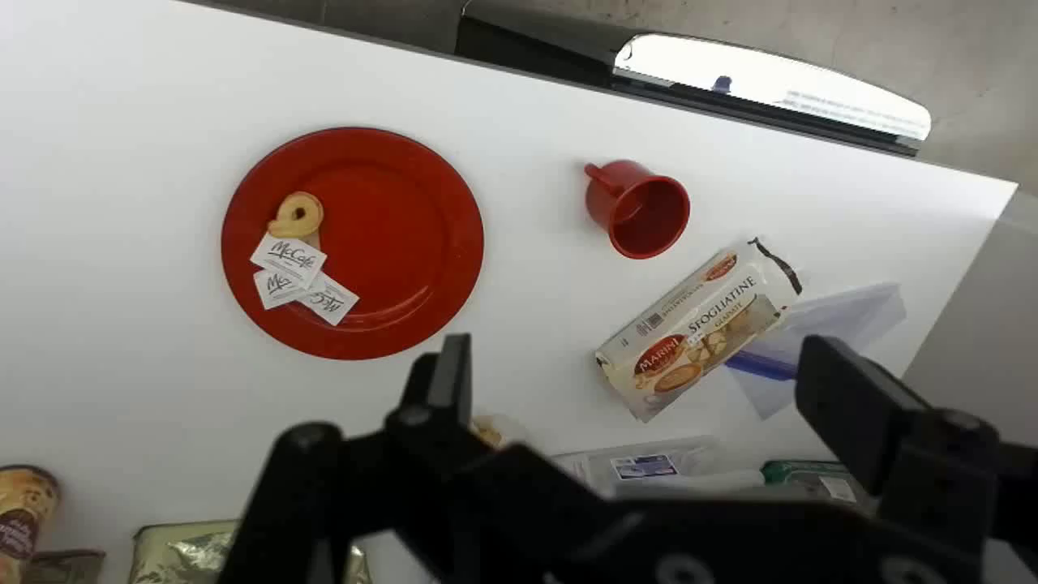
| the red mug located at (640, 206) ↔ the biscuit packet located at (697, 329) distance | 18.0 centimeters |
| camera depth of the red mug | 68.8 centimeters |
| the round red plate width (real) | 25.9 centimeters |
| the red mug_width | 10.9 centimeters |
